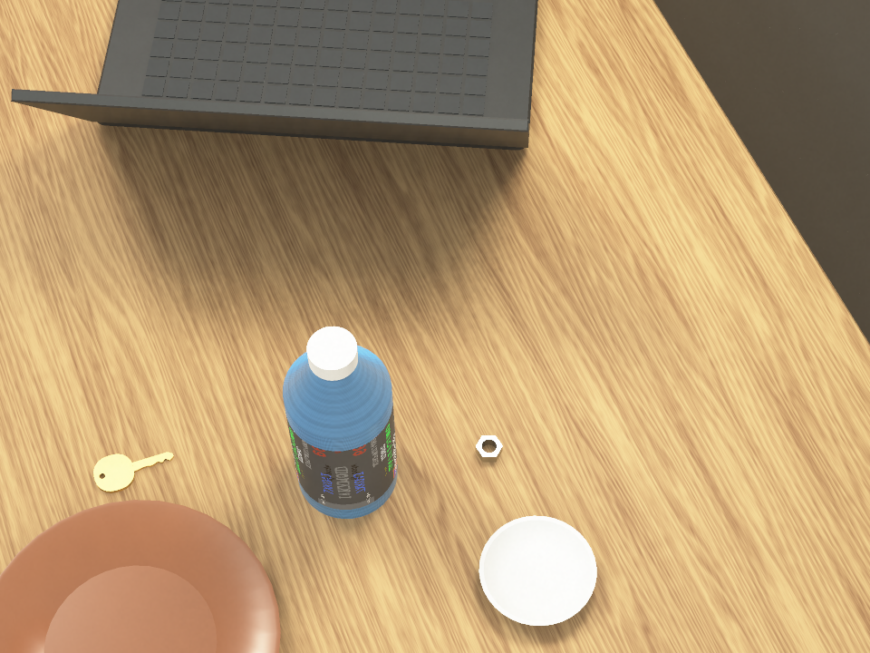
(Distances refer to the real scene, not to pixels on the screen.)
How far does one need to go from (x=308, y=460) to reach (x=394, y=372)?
0.140 m

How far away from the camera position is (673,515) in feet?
3.752

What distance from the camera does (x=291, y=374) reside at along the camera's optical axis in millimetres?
1055

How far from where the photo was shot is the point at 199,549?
112.3 cm

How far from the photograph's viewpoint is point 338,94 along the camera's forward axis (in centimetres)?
131.0

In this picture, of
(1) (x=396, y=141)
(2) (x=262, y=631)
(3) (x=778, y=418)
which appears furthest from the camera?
(1) (x=396, y=141)

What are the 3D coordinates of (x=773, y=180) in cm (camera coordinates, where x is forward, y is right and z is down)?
(158.1, 31.3, -13.5)

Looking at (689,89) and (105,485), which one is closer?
(105,485)

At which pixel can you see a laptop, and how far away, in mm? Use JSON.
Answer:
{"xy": [317, 70], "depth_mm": 1322}

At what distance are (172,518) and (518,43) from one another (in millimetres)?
469

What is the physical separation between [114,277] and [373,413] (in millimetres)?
293

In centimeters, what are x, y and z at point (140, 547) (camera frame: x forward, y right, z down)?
(112.7, -19.4, 14.6)

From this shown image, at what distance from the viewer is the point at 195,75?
1.320 m

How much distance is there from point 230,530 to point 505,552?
0.181 meters

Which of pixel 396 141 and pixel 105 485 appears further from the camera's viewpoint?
pixel 396 141

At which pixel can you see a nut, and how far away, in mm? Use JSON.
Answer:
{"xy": [488, 442], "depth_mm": 1168}

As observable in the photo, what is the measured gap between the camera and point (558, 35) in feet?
4.438

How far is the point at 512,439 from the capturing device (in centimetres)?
117.4

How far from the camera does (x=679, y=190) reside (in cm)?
127.6
